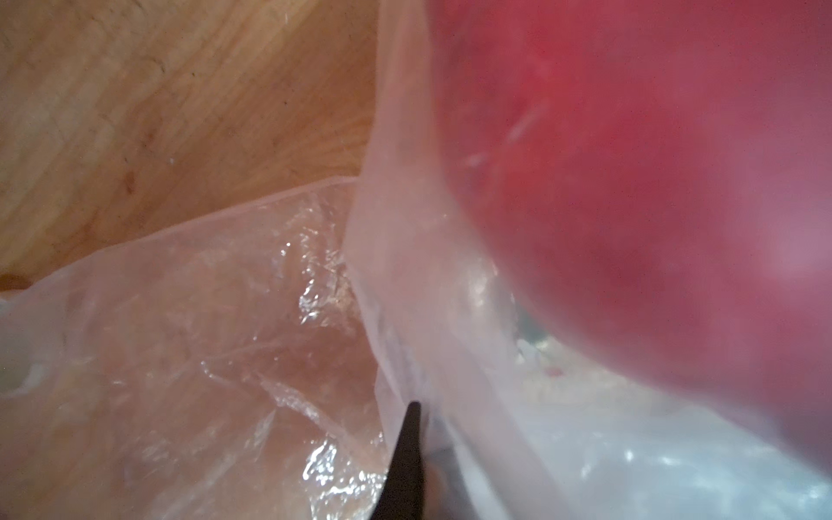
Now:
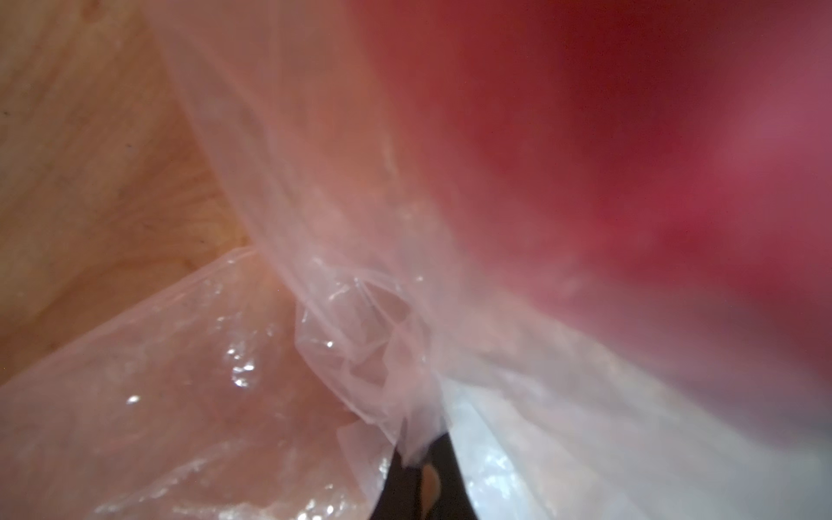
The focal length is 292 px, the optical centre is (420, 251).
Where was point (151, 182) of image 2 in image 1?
[300, 133]
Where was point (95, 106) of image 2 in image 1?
[262, 69]
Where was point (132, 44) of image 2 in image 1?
[297, 19]
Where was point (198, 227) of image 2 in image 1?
[334, 173]
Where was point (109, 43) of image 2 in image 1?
[279, 17]
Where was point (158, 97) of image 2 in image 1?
[313, 62]
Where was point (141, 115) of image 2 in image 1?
[298, 77]
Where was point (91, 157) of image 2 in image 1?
[254, 111]
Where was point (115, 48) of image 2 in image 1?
[283, 21]
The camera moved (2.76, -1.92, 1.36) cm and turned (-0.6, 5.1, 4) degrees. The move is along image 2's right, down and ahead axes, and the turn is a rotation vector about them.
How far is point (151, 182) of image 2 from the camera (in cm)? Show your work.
Match in image 1: (300, 133)
Lens distortion: small
Corrected for the turn = (300, 133) rotated by (0.6, -5.1, -4) degrees = (259, 134)
Parallax in x = 259 - 151 = 108 px
Pixels from centre = 259 - 420 = -161 px
Depth = (focal length × move right - pixels from centre × move ahead) / parallax = (292 × 2.76 - (-161) × 1.36) / 108 = (805.92 - (-218.96)) / 108 = 1024.88 / 108 = 9.5 cm
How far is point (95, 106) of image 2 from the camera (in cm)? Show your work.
Match in image 1: (262, 69)
Lens distortion: small, but non-square pixels can throw off triangulation
Depth by eye ≈ 9.1 cm
